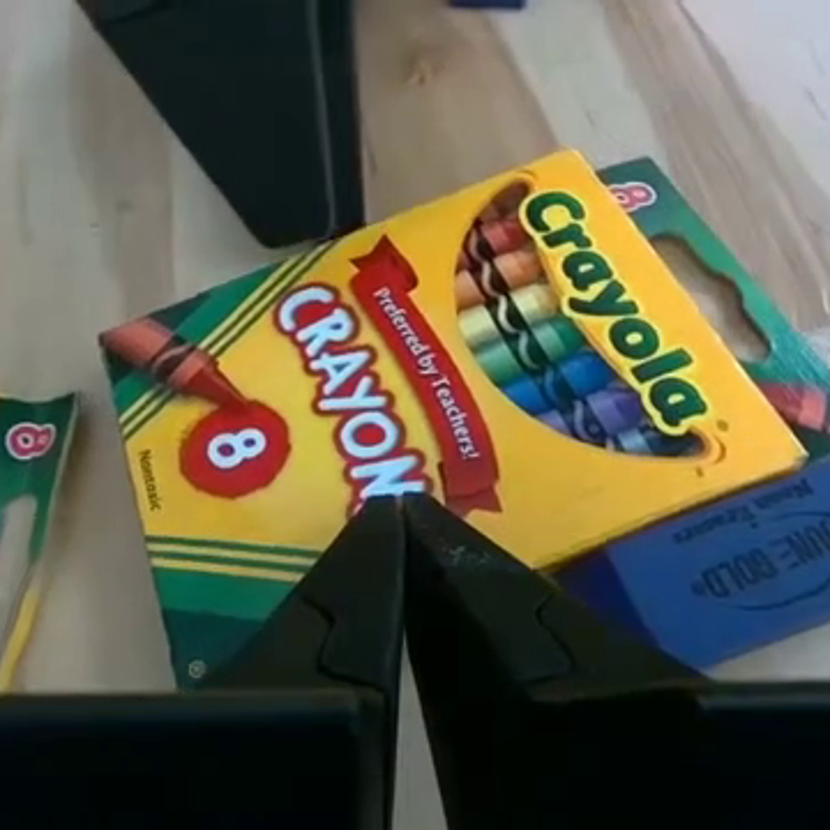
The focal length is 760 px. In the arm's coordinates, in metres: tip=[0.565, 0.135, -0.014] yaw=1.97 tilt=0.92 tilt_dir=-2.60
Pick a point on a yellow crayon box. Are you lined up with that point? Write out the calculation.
Yellow crayon box: pixel (478, 360)
Spot straight below the gripper: (420, 561)
Offset right in the image ~ 0.012 m
Offset up in the image ~ 0.031 m
Image right, in the arm's axes = (cos(yaw), sin(yaw)) = (cos(1.97), sin(1.97)) = (-0.389, 0.921)
Image up, in the arm's axes = (-sin(yaw), cos(yaw)) = (-0.921, -0.389)
Move = offset right * image right + offset up * image up = 0.012 * (-0.389, 0.921) + 0.031 * (-0.921, -0.389) = (-0.033, -0.001) m
Goal = tip + move = (0.565, 0.135) + (-0.033, -0.001) = (0.532, 0.134) m
Length of the move = sqrt((-0.033)**2 + (-0.001)**2) = 0.033 m
Lined up (within 0.02 m)? 0.033 >= 0.02, so no
